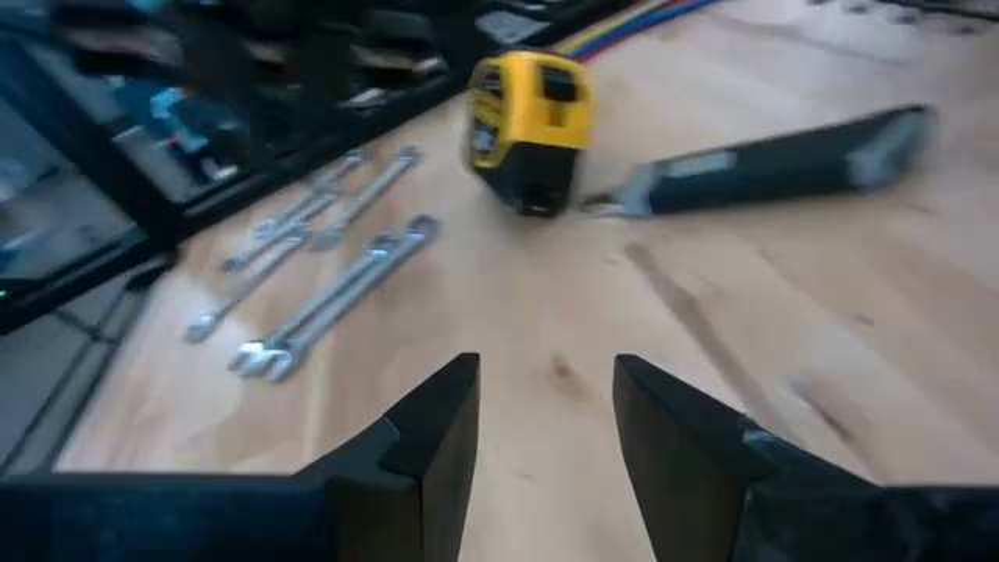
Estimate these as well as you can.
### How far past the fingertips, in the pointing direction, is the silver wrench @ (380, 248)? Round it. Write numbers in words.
Twenty-two centimetres.

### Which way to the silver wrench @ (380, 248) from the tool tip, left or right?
Left.

